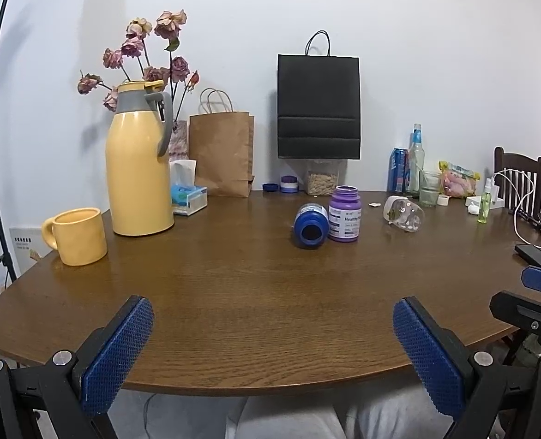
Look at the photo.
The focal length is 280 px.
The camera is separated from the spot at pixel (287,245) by 51.2 centimetres.
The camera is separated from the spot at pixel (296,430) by 27.0 centimetres.
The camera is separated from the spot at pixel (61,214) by 41.4 centimetres.
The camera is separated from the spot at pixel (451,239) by 53.5 centimetres.
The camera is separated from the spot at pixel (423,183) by 81.6 centimetres.
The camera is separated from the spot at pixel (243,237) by 54.8 centimetres.
